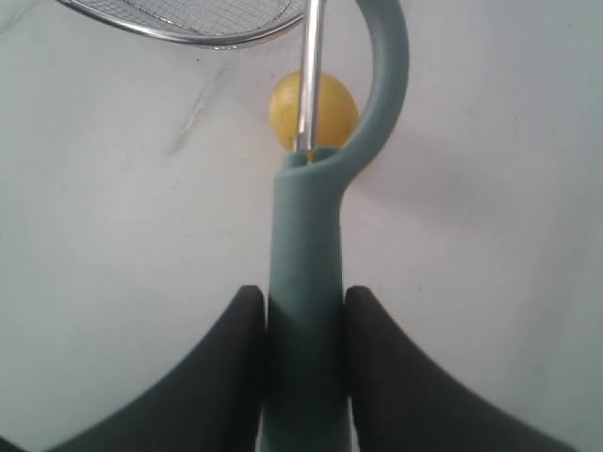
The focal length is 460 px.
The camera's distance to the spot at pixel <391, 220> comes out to 329 millimeters.
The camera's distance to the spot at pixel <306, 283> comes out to 105 millimeters.
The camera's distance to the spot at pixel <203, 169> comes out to 344 millimeters.
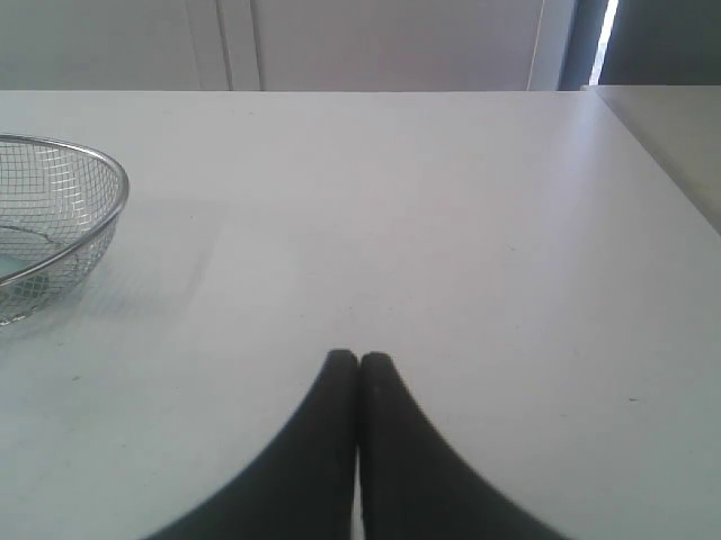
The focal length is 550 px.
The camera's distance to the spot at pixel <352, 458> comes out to 89 millimeters.
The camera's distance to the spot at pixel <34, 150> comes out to 452 millimeters.
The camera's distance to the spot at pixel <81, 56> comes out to 1060 millimeters.
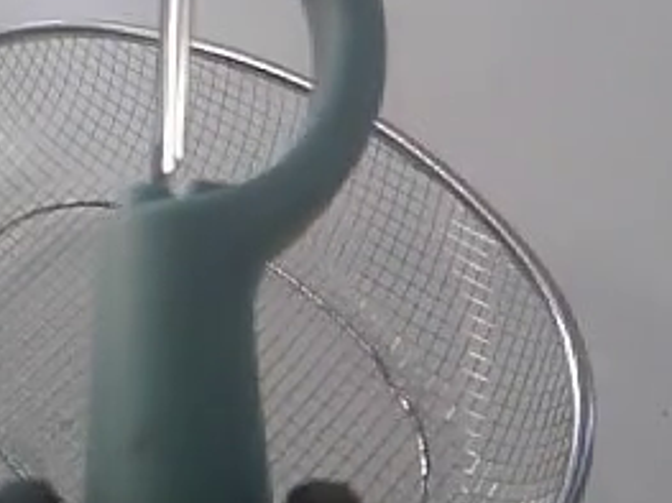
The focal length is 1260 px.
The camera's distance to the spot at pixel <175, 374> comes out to 112 millimeters.
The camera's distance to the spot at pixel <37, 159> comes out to 520 millimeters.
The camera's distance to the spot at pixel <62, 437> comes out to 460 millimeters.
